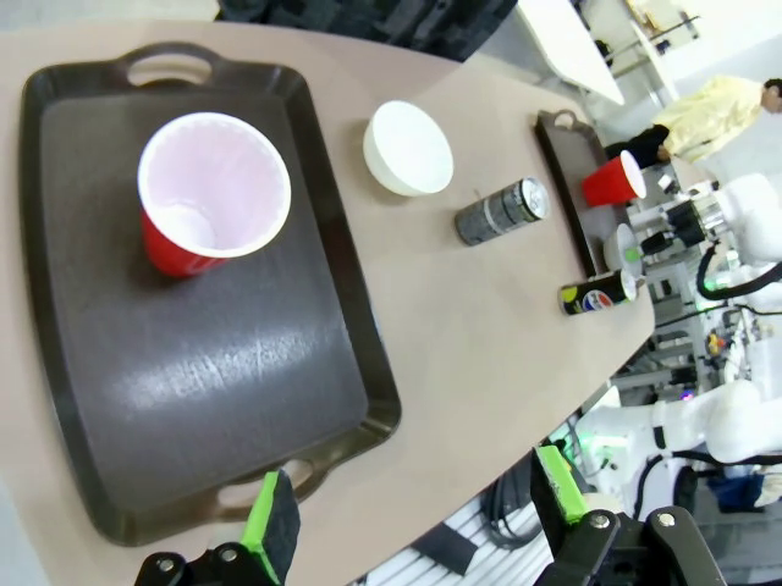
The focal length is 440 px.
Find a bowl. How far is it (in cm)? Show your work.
Pixel: (408, 155)
Opposite edges: (372, 118), (443, 188)
Apparent size = sqrt((443 - 372)^2 + (188 - 118)^2) = 100 px
Actual size ≈ 11.4 cm
Distance = focal length * actual size / apparent size = 440 * 11.4 / 100 = 50.2 cm
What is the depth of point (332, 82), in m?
0.50
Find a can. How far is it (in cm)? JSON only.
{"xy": [522, 204], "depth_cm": 49.2}
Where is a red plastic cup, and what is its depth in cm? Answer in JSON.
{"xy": [213, 176], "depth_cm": 30.5}
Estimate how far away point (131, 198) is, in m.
0.32
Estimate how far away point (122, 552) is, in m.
0.26
